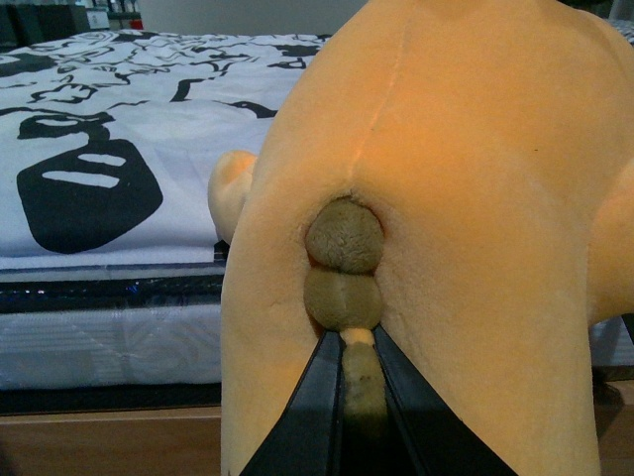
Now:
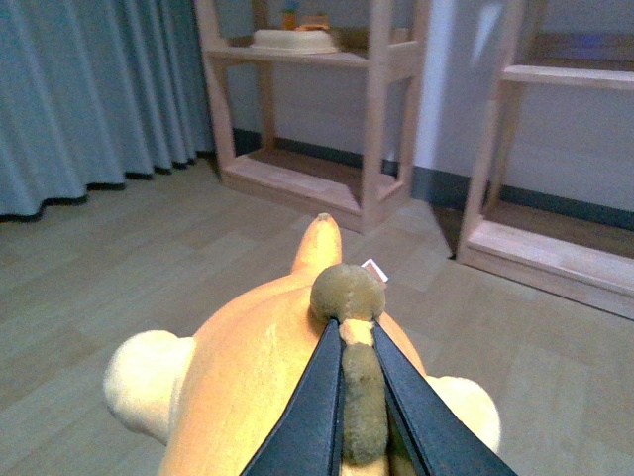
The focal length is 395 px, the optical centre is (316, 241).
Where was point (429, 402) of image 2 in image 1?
on the gripper
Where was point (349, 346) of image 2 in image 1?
on the gripper
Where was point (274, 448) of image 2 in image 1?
on the gripper
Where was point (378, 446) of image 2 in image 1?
on the gripper
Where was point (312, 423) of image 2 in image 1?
on the gripper
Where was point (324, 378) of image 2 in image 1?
on the gripper
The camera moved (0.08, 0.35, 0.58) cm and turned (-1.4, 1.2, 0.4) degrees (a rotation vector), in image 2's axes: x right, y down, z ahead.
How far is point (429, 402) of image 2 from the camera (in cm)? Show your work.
In image 1: it moves with the camera, so can't triangulate
Depth by eye ≈ 7.0 cm
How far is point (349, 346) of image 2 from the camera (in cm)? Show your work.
In image 1: it moves with the camera, so can't triangulate
Depth by eye ≈ 8.6 cm
